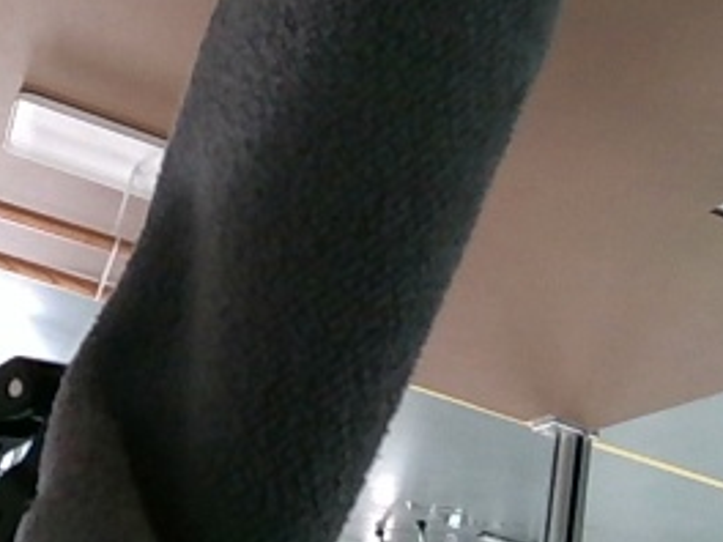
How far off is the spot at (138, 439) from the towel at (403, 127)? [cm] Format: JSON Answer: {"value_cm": 6}
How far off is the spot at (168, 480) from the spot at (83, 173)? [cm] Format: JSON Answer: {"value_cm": 86}
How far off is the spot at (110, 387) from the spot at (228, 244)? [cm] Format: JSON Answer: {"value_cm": 3}
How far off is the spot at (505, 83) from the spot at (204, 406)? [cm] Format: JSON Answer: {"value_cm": 7}
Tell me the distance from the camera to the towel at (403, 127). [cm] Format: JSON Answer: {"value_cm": 17}
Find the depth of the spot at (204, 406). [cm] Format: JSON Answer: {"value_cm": 16}
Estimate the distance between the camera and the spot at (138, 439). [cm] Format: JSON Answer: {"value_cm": 16}
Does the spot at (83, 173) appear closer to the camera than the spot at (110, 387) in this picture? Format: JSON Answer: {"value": false}
